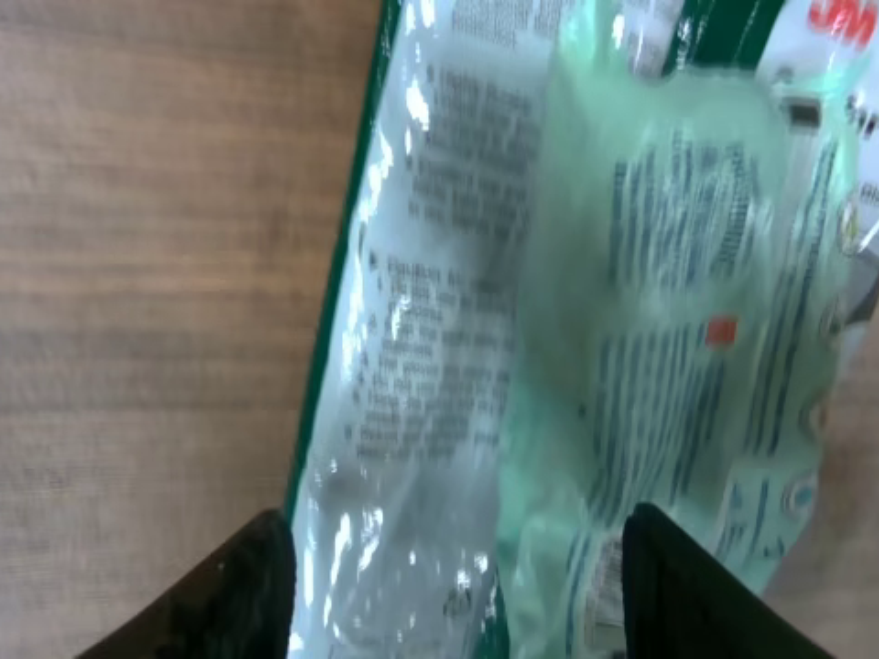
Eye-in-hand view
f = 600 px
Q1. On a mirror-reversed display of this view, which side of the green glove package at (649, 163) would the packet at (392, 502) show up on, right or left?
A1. Right.

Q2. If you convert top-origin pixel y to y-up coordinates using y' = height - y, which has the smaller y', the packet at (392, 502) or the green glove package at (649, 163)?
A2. The packet.

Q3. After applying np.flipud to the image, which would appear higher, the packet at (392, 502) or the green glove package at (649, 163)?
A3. The packet.

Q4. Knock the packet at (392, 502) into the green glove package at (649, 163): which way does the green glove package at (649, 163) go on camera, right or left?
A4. Right.

